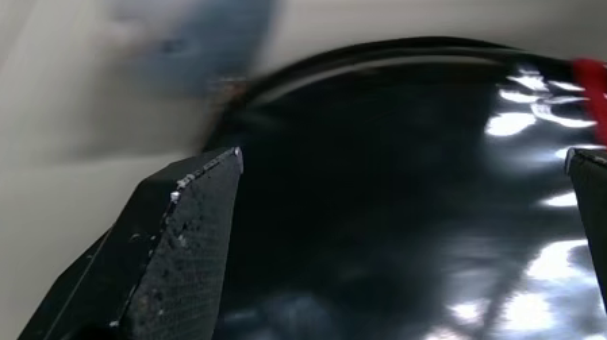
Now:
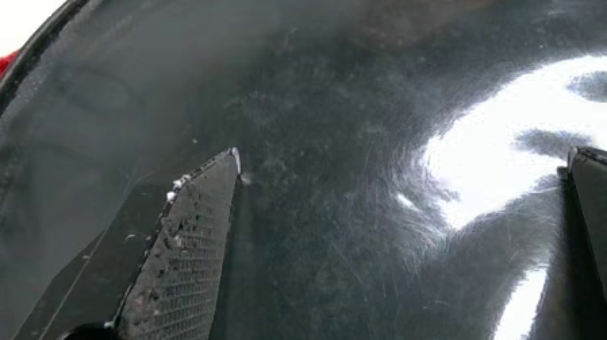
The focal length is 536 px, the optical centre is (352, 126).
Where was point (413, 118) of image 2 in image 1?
[481, 176]
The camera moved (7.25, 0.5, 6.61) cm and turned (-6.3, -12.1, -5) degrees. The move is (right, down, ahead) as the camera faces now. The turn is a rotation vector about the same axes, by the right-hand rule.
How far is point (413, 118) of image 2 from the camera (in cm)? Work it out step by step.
In image 1: (481, 176)
Lens distortion: small
With the camera's turn undone = (481, 176) rotated by (6.3, 12.1, 5) degrees = (605, 135)
Parallax in x = 605 − 413 = 192 px
Pixels from centre = 605 − 352 = 253 px
Depth = (focal length × move right − pixels from centre × move ahead) / parallax = (536 × 7.25 − 253 × 6.61) / 192 = (3886 − 1672.33) / 192 = 2213.67 / 192 = 11.5 cm
